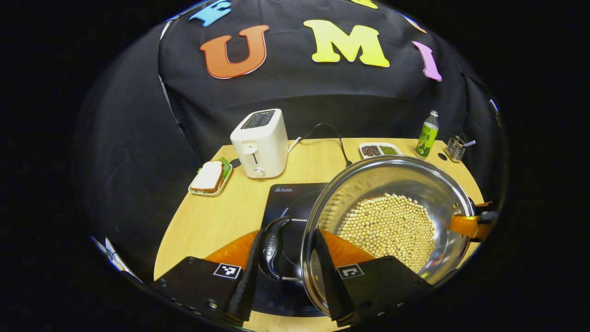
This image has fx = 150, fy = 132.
Input: How far does the camera sit from the small tray located at (213, 194)?
Output: 0.360 metres
Input: I want to know how far the steel pot located at (392, 184) is from the camera.
Output: 0.196 metres
Input: Check if the spot at (303, 173) is closer to camera than the white toaster located at (260, 143).
Output: No
Input: Give me the range from the camera to the black induction cooktop located at (288, 198).
Output: 0.300 metres
Input: From where this photo was taken, how far away is the spot at (239, 110)?
Output: 0.548 metres
Input: what is the distance from camera to the spot at (199, 239) minus the distance to the spot at (249, 269)
Output: 0.187 metres
Input: distance the steel pot located at (392, 184) and the black induction cooktop located at (288, 198)
Output: 0.201 metres
